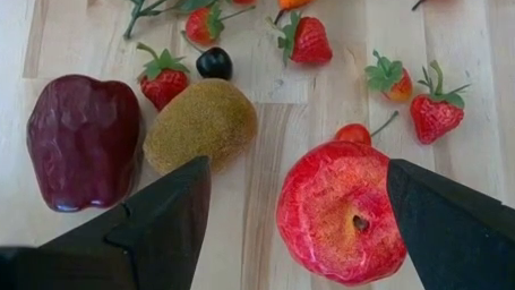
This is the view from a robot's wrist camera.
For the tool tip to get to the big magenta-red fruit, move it 2.7 centimeters right, 5.5 centimeters down and 6.0 centimeters forward.
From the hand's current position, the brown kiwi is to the left.
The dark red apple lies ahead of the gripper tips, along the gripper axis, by 9.2 centimeters.
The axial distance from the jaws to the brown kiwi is 10.0 centimeters.
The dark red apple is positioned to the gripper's left.
